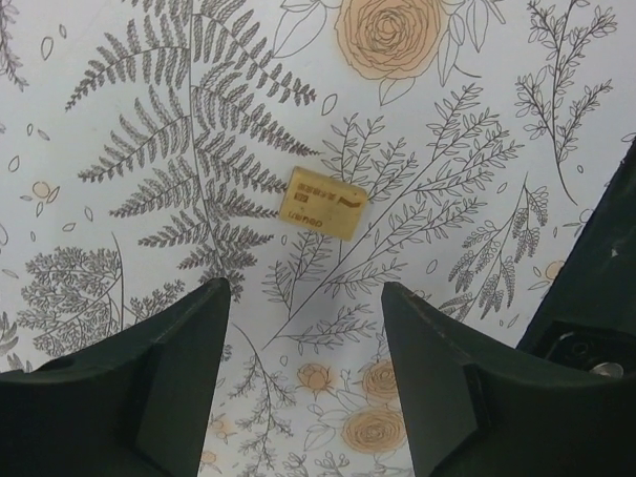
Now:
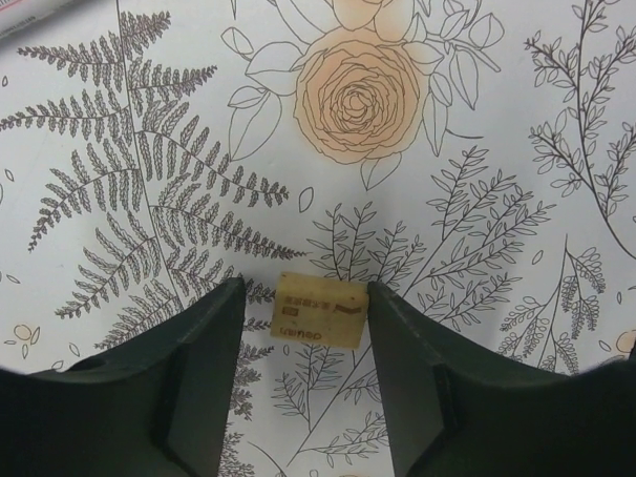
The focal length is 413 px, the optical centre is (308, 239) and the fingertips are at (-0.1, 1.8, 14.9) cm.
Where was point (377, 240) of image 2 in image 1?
[380, 151]
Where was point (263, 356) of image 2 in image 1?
[263, 243]
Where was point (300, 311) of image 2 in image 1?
[309, 198]
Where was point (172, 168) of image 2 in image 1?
[219, 54]
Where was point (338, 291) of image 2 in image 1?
[343, 187]
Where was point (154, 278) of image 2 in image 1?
[180, 155]
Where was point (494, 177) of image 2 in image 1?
[483, 113]
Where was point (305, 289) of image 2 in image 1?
[316, 180]
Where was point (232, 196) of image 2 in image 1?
[267, 90]
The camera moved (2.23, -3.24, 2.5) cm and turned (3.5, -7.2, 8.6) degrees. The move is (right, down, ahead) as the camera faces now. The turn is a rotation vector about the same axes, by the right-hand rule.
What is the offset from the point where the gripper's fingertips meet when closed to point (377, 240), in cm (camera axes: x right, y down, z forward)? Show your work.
In image 1: (380, 151)
Lens distortion: small
Without the rotation = (380, 151) rotated by (-3.5, 7.2, -8.6) degrees = (421, 161)
Parallax in y = 161 - 240 = -79 px
Pixels from centre = 161 - 239 = -78 px
Depth = (focal length * move down - pixels from centre * move ahead) / parallax = (413 * (-3.24) - (-78) * 2.5) / (-79) = (-1338.12 - (-195)) / (-79) = -1143.12 / (-79) = 14.5 cm
Right of the camera = (x - centre x) * depth / focal length = (377 - 308) * 14.5 / 413 = 2.4 cm
Down from the camera = (y - centre y) * depth / focal length = (240 - 239) * 14.5 / 413 = 0.0 cm
Offset = (right, down, depth) - fingertips = (2.4, 0.0, 14.5) - (-0.1, 1.8, 14.9) = (2.5, -1.8, -0.4) cm
Would closing now pinch that exact spot? maybe
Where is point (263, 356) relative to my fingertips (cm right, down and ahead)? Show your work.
In image 1: (263, 243)
Lens distortion: small
Without the rotation = (263, 243) rotated by (-3.5, 7.2, -8.6) degrees = (318, 271)
Parallax in y = 271 - 356 = -85 px
Pixels from centre = 271 - 239 = 32 px
Depth = (focal length * move down - pixels from centre * move ahead) / parallax = (413 * (-3.24) - 32 * 2.5) / (-85) = (-1338.12 - 80) / (-85) = -1418.12 / (-85) = 16.7 cm
Right of the camera = (x - centre x) * depth / focal length = (263 - 308) * 16.7 / 413 = -1.8 cm
Down from the camera = (y - centre y) * depth / focal length = (356 - 239) * 16.7 / 413 = 4.7 cm
Offset = (right, down, depth) - fingertips = (-1.8, 4.7, 16.7) - (-0.1, 1.8, 14.9) = (-1.7, 2.9, 1.8) cm
Would closing now pinch that exact spot? no
